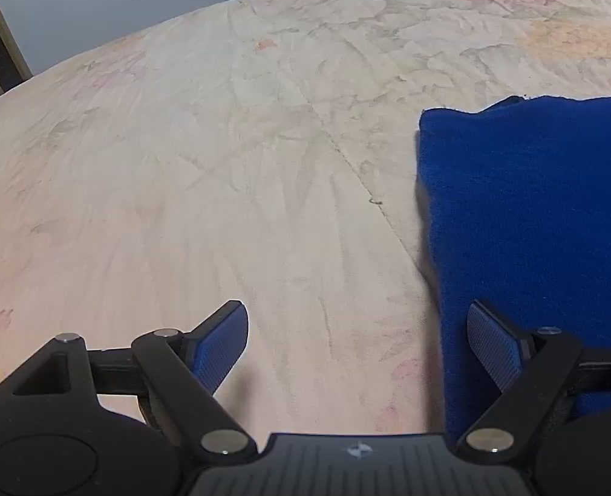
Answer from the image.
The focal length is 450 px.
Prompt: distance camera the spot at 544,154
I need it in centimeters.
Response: approx. 21.1 cm

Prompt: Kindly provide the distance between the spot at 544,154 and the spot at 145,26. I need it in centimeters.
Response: approx. 136.0 cm

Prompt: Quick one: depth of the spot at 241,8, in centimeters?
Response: approx. 53.0 cm

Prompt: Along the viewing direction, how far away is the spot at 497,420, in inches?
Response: approx. 2.6 in

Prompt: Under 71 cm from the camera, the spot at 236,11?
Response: yep

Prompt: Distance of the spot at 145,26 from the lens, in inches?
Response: approx. 48.5 in

